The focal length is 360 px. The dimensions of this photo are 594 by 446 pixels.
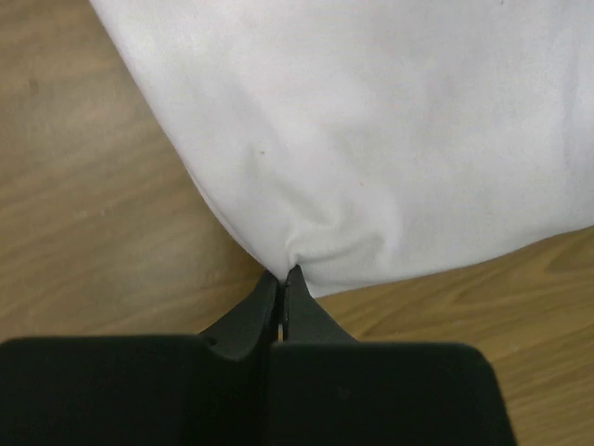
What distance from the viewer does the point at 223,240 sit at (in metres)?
0.146

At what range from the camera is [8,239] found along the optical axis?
138 mm

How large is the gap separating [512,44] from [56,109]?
159 millimetres

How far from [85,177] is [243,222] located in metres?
0.060

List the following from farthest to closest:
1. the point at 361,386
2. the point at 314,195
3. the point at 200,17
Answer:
the point at 314,195
the point at 200,17
the point at 361,386

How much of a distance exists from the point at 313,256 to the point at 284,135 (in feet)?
0.154

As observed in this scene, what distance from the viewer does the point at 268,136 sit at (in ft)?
0.416

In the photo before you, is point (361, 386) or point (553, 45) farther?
point (553, 45)

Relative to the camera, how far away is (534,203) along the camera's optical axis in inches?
5.55

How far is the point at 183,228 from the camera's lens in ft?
0.468

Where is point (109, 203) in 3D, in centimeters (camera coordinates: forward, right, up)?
(13.6, -7.2, 0.9)

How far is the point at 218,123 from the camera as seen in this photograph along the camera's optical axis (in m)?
0.124

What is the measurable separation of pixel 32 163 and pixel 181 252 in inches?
2.39

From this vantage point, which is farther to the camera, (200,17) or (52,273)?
(52,273)

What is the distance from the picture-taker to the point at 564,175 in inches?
5.44

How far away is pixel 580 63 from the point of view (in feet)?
0.423

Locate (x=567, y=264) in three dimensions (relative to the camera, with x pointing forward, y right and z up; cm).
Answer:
(16.7, 12.5, -1.7)
